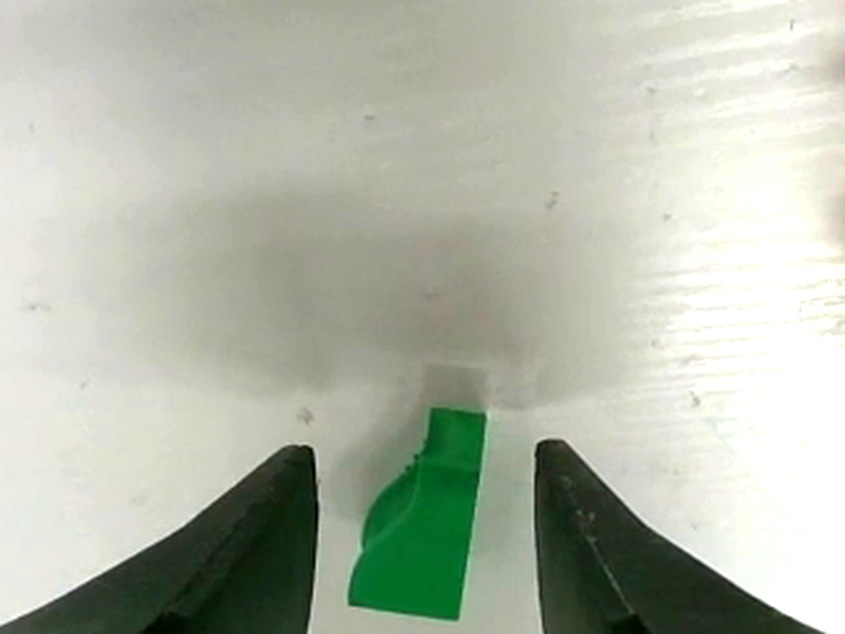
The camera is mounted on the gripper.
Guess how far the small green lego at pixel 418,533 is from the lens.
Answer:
Somewhere near 154 mm.
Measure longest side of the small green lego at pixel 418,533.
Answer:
It's 33 mm long.
